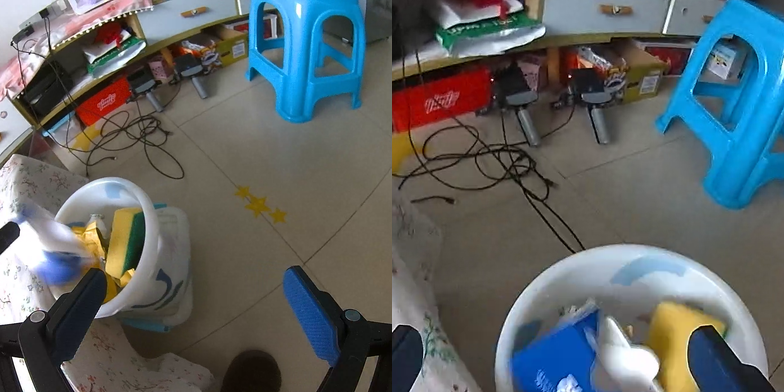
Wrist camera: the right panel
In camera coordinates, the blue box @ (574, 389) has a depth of 7.1 inches.
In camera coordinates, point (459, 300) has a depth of 19.2 inches.
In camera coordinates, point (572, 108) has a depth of 38.1 inches.
